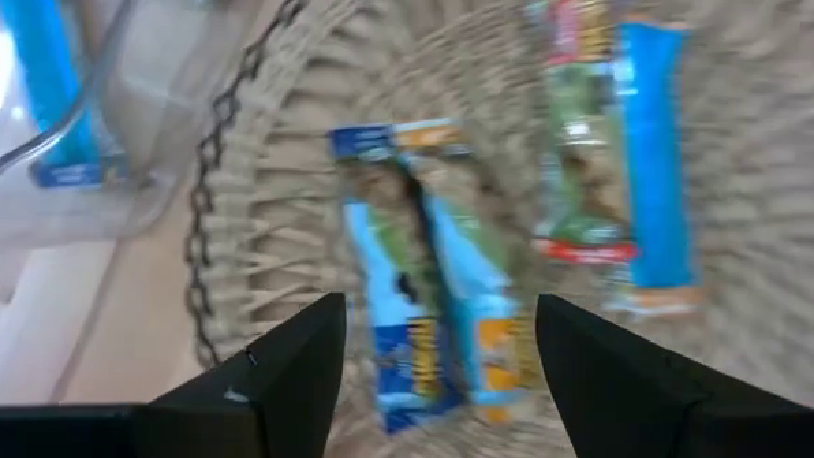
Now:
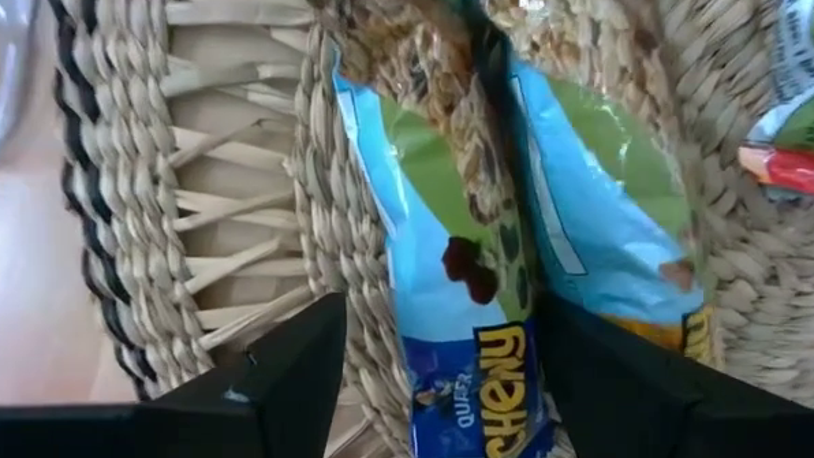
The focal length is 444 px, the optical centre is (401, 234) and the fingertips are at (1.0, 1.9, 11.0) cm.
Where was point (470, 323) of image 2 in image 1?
[404, 315]
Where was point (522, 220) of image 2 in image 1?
[435, 267]
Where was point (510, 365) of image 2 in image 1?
[427, 339]
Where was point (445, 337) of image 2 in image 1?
[392, 323]
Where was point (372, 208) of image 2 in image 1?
[356, 265]
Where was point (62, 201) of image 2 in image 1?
[182, 256]
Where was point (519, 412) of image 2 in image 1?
[437, 367]
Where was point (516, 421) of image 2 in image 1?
[435, 372]
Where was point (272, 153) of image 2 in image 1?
[306, 234]
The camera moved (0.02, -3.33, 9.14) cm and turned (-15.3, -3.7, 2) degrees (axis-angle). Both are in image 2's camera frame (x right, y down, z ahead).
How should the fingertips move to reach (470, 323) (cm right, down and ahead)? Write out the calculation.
In image 1: (404, 315)
Lens distortion: small
Without the rotation = (404, 315) rotated by (15.3, 3.7, -2) degrees = (433, 195)
Disparity in y = 195 - 323 = -128 px
Pixels from centre = 195 - 234 = -39 px
Depth = (focal length * move down - pixels from centre * move ahead) / disparity = (444 * (-3.33) - (-39) * 9.14) / (-128) = (-1478.52 - (-356.46)) / (-128) = -1122.06 / (-128) = 8.8 cm
Right of the camera = (x - centre x) * depth / focal length = (470 - 401) * 8.8 / 444 = 1.4 cm
Down from the camera = (y - centre y) * depth / focal length = (323 - 234) * 8.8 / 444 = 1.8 cm
Offset = (right, down, depth) - fingertips = (1.4, 1.8, 8.8) - (1.0, 1.9, 11.0) = (0.4, -0.1, -2.2) cm
Would the fingertips close on that exact spot? yes
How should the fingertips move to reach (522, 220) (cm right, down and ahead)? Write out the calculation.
In image 1: (435, 267)
Lens distortion: small
Without the rotation = (435, 267) rotated by (15.3, 3.7, -2) degrees = (464, 145)
Disparity in y = 145 - 220 = -75 px
Pixels from centre = 145 - 234 = -89 px
Depth = (focal length * move down - pixels from centre * move ahead) / disparity = (444 * (-3.33) - (-89) * 9.14) / (-75) = (-1478.52 - (-813.46)) / (-75) = -665.06 / (-75) = 8.9 cm
Right of the camera = (x - centre x) * depth / focal length = (522 - 401) * 8.9 / 444 = 2.4 cm
Down from the camera = (y - centre y) * depth / focal length = (220 - 234) * 8.9 / 444 = -0.3 cm
Offset = (right, down, depth) - fingertips = (2.4, -0.3, 8.9) - (1.0, 1.9, 11.0) = (1.4, -2.2, -2.1) cm
Would the fingertips close on that exact spot? no
